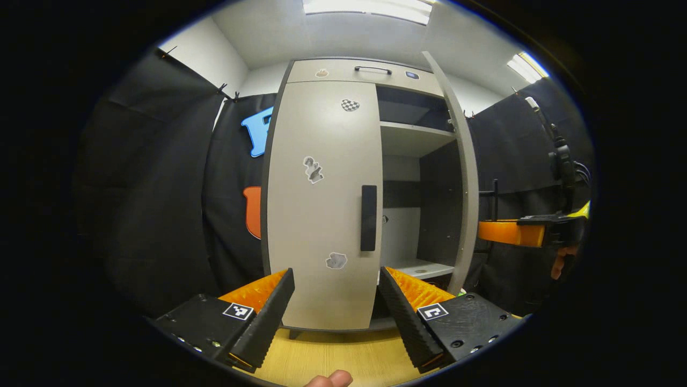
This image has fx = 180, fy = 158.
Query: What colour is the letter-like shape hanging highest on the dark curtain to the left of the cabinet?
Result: Light blue
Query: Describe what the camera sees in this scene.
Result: A tall, pale cabinet with two doors and a drawer on top stands in front of the gripper, with stickers on its front and shelves visible inside. Dark curtains hang on both sides, with colourful shapes on the left one, and there are bright lights on the ceiling. The gripper's two jaws reach in from the bottom, and part of a hand shows at the lower edge.
Query: Tell which is farther away: pixel 318,248 or pixel 234,127.
Result: pixel 234,127
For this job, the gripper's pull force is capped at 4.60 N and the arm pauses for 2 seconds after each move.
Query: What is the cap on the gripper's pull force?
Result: 4.60 N
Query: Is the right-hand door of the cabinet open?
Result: Yes, it is open.
